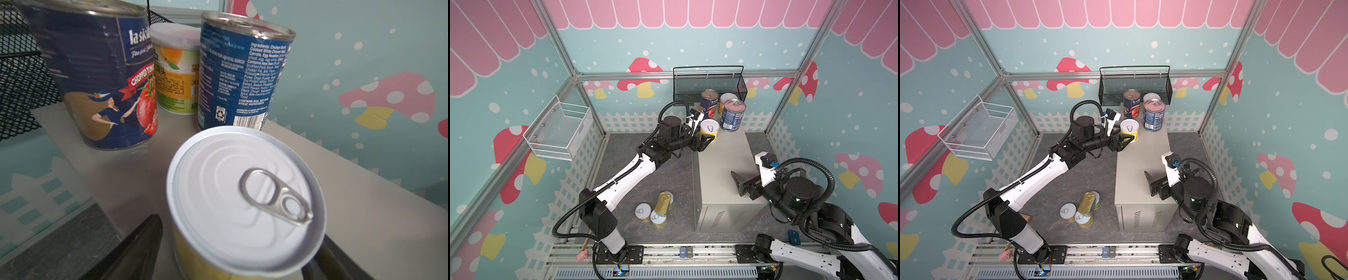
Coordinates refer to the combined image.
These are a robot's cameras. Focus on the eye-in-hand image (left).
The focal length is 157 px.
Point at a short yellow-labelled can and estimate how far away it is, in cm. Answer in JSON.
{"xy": [242, 206], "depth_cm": 6.5}
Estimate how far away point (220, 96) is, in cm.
14.5
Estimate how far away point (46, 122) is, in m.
0.165
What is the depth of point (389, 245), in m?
0.127
